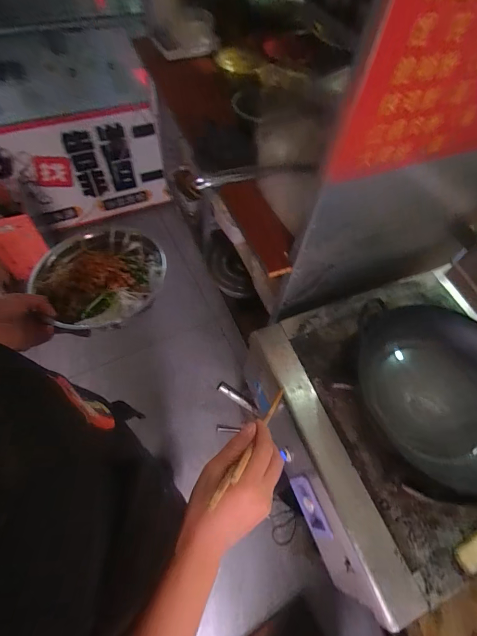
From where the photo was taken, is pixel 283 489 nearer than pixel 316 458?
No

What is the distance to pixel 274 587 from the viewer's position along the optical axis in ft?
3.602

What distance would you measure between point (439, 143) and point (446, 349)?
0.443 meters

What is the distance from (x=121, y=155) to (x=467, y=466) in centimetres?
176.9

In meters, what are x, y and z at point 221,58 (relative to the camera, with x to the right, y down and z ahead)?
(-0.057, -0.869, 1.081)

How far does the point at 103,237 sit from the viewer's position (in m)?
0.567

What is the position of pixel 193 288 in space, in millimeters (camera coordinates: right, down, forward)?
(-210, -137, 1491)

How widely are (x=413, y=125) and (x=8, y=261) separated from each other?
1.721m

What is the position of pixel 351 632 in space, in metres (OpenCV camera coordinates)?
(0.379, 1.059, 1.085)

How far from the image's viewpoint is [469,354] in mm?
734

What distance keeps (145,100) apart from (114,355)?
3.789 ft

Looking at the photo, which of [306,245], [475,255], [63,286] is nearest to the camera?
[63,286]

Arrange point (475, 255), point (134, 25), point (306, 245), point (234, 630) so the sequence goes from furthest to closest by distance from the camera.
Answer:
point (134, 25)
point (234, 630)
point (475, 255)
point (306, 245)

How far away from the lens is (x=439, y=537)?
1.978ft

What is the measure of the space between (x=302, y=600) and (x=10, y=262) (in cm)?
183.1

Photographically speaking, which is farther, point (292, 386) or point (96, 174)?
point (96, 174)

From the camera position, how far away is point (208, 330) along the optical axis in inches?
56.80

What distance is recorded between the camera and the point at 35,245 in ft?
4.855

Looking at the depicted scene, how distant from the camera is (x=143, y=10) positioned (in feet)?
4.812

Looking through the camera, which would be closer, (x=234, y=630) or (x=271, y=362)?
(x=271, y=362)

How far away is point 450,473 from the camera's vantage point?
25.14 inches

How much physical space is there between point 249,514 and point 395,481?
1.520ft

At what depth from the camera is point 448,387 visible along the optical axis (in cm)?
73.9
